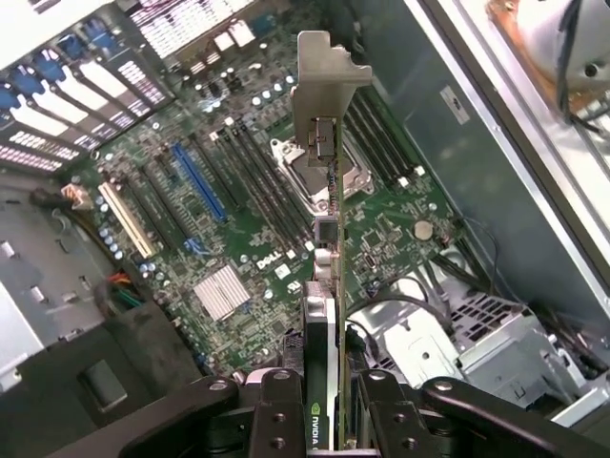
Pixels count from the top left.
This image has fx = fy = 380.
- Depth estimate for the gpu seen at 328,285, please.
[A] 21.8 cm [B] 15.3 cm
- B
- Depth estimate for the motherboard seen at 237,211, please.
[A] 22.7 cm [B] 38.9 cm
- B
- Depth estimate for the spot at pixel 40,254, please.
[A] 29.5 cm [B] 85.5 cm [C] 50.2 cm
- A
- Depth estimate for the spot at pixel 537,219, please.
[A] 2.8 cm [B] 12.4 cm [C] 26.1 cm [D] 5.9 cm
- C
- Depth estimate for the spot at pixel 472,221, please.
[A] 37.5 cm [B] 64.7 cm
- A
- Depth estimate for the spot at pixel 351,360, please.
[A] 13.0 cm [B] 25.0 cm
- A
